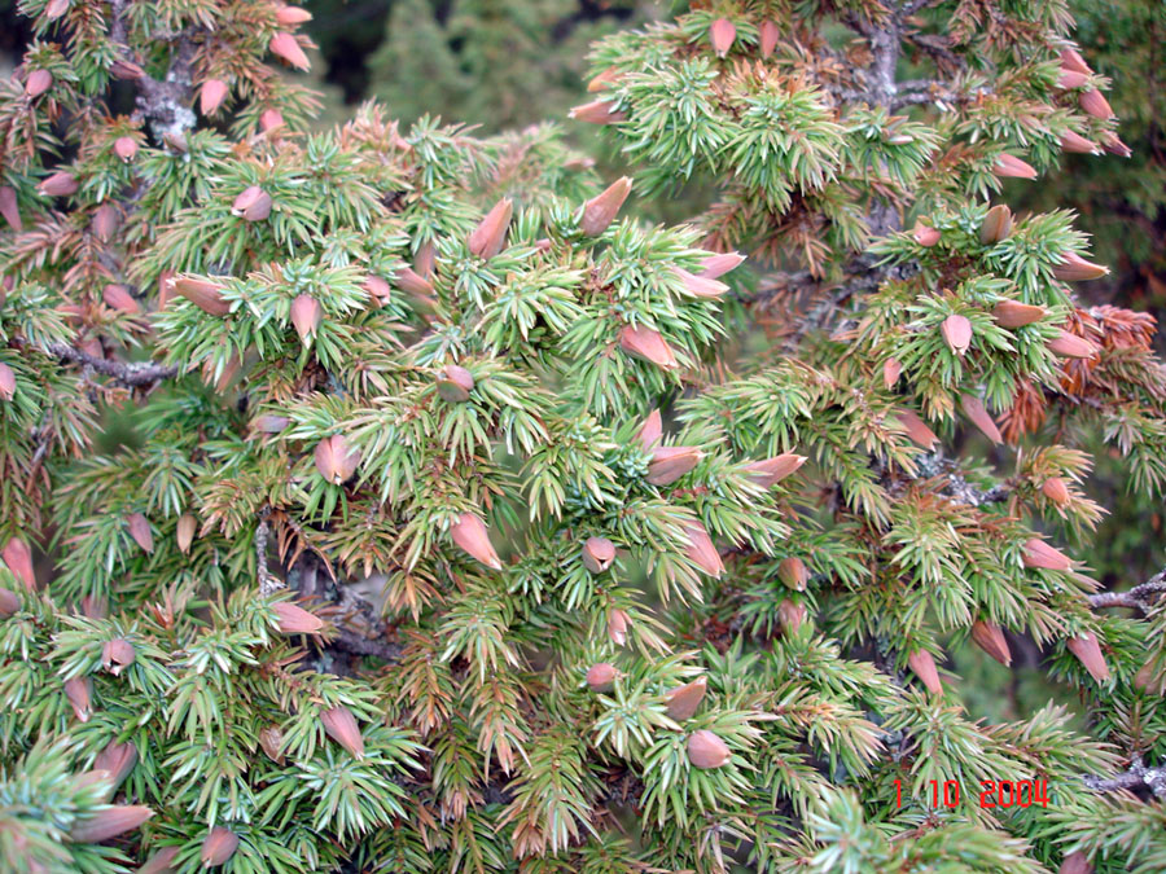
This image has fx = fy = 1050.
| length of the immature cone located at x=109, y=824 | 0.01 m |
